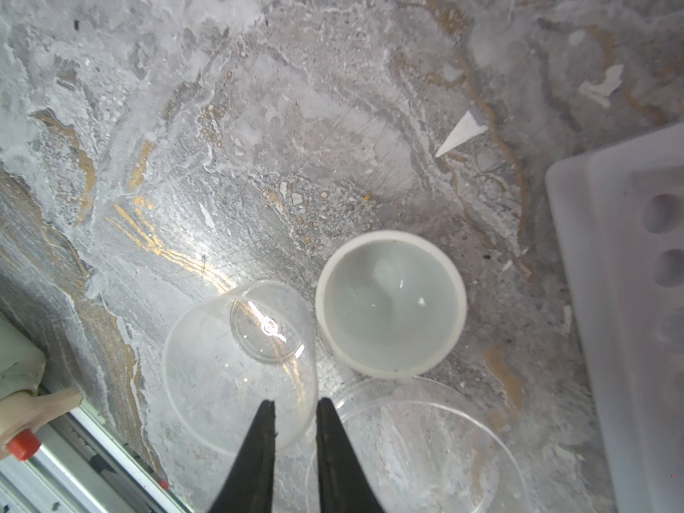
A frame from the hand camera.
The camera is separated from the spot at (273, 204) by 124 mm.
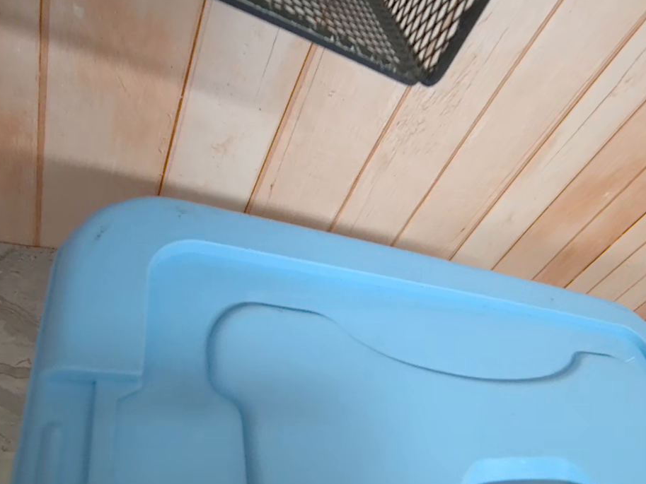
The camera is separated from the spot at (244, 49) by 299 mm.
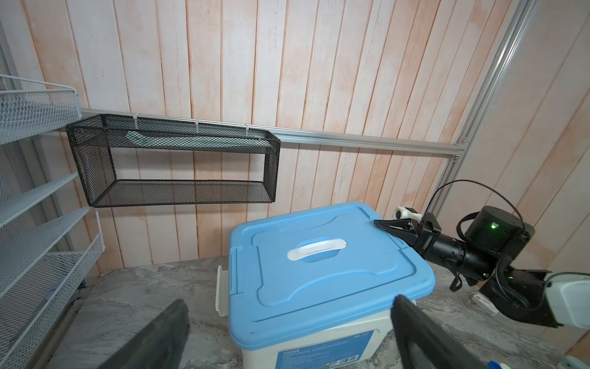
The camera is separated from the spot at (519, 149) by 638 mm.
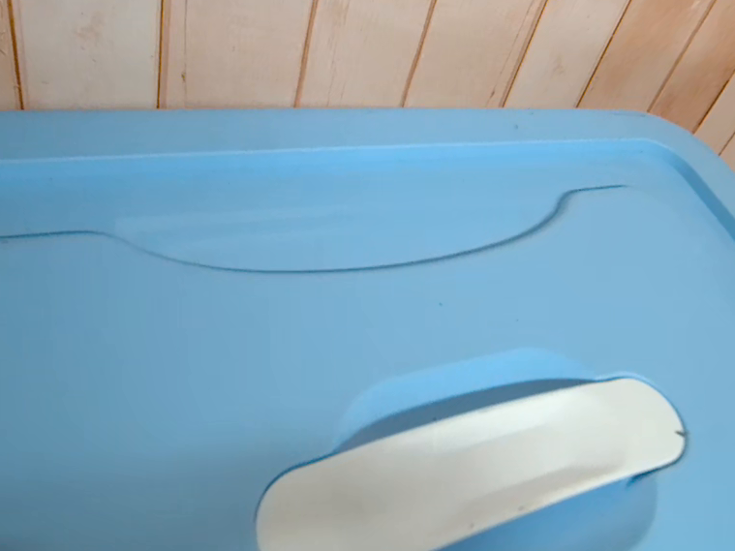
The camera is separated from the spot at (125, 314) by 150 mm.
